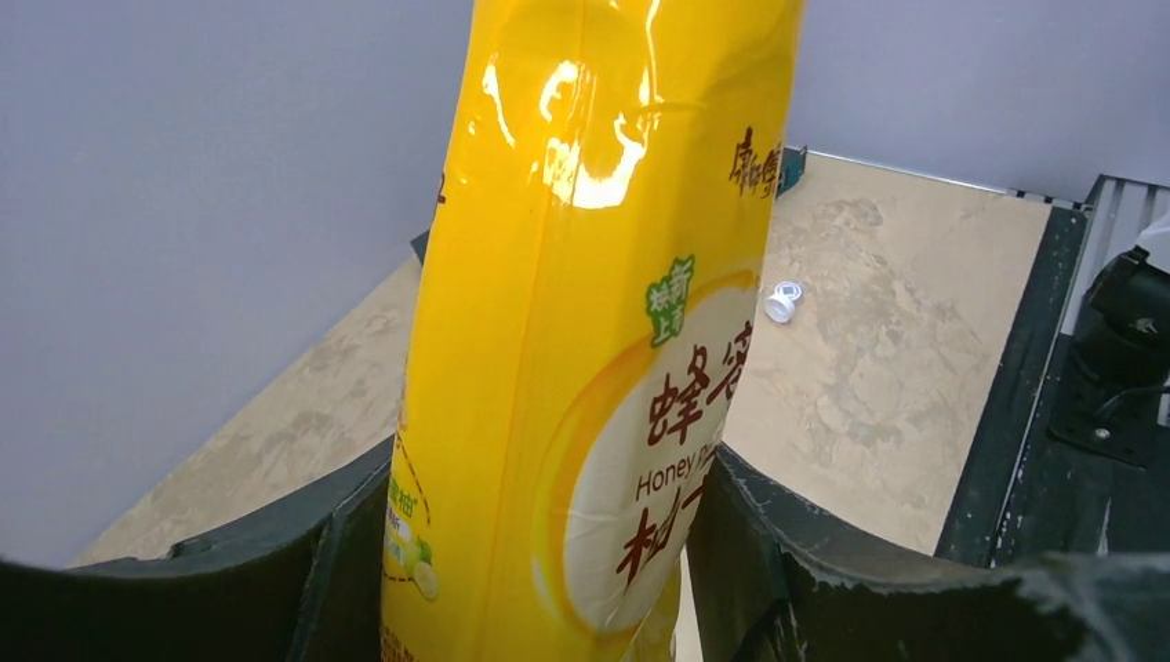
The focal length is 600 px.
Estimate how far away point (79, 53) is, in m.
0.488
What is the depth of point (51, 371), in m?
0.544
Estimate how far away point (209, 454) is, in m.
0.663
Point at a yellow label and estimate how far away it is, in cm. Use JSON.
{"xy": [582, 337], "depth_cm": 7.4}
